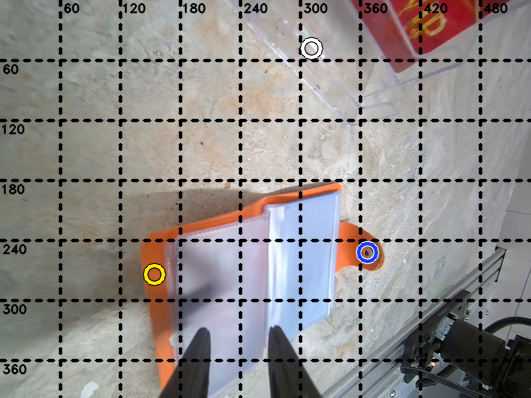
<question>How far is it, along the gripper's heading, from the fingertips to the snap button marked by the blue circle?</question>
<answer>7.3 cm</answer>
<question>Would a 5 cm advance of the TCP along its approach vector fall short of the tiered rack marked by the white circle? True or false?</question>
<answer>True</answer>
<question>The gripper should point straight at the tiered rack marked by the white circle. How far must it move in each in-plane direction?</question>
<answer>4.5 cm right, 10.8 cm up</answer>
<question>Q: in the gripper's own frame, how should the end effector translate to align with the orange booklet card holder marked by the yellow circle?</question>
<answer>3.8 cm left, 1.4 cm up</answer>
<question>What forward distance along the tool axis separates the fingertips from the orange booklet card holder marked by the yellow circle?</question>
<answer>2.2 cm</answer>
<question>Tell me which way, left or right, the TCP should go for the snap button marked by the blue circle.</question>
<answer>Right</answer>
